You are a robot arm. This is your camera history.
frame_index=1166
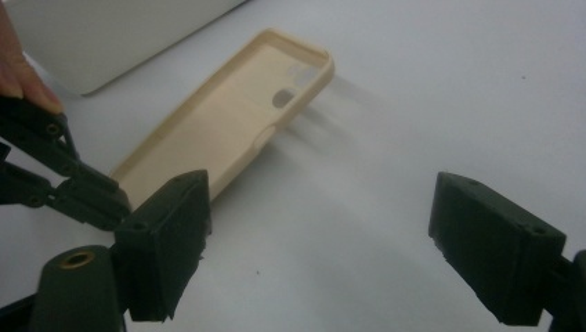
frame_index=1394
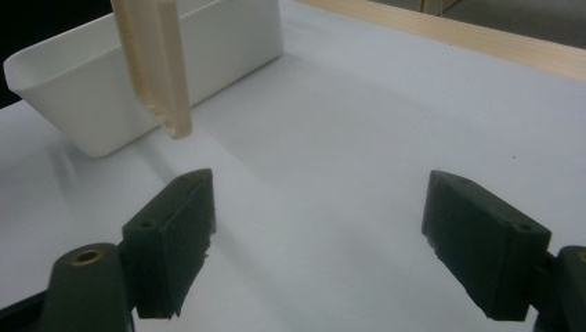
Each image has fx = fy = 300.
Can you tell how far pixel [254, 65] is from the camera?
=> I'd estimate 36.9 cm.
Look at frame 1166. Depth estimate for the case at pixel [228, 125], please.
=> Around 21.9 cm.
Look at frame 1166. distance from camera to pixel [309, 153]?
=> Estimated at 21.6 cm.
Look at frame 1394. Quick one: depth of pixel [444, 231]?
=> 8.7 cm from the camera.
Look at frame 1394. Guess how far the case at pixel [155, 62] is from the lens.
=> Somewhere near 19.3 cm.
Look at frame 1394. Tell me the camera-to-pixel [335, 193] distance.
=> It's about 24.1 cm away.
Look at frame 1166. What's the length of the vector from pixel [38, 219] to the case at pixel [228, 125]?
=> Somewhere around 15.8 cm.
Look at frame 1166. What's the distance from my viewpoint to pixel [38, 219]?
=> I'd say 22.1 cm.
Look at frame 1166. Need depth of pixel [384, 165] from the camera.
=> Somewhere near 20.1 cm.
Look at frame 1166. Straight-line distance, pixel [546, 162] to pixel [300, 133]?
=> Around 15.8 cm.
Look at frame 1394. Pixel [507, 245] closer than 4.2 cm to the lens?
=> no
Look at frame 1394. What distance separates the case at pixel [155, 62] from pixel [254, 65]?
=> approx 18.9 cm
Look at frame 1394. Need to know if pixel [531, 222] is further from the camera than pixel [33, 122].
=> no
